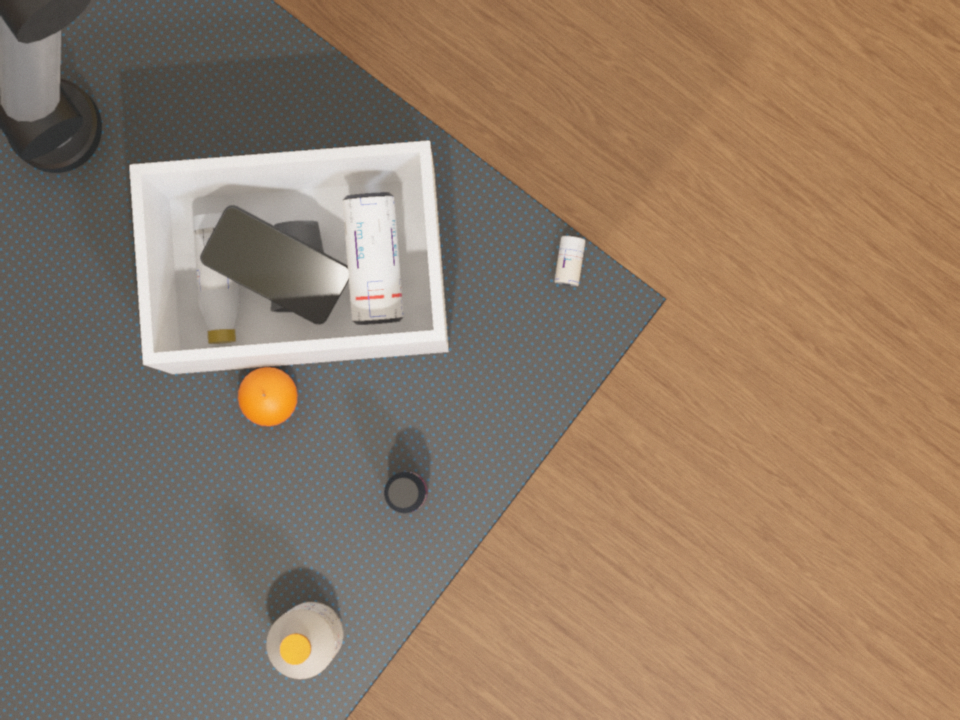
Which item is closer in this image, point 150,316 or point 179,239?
point 150,316

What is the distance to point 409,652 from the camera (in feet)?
9.30

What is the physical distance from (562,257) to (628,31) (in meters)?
1.05

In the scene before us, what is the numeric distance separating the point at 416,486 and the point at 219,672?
31.9cm

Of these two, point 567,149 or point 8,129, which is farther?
point 567,149

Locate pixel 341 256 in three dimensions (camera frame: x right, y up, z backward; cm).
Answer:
(-15.1, 11.3, -195.9)

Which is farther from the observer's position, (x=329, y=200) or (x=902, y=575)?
(x=902, y=575)

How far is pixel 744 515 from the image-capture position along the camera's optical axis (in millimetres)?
2847

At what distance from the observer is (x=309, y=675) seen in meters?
1.81

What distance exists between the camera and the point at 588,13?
2.90m

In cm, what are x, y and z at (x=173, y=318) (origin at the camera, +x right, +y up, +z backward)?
(-32.7, 4.4, -192.4)

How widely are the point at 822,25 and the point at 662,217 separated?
1.328 feet

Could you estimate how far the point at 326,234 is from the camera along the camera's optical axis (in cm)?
196.0

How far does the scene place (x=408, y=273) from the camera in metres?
1.96

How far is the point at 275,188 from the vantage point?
1944 millimetres

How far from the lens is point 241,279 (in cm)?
187.0

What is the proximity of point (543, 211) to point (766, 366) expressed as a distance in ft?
3.25

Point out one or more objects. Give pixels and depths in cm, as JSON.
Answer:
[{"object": "bottle", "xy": [214, 287], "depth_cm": 191.3}]
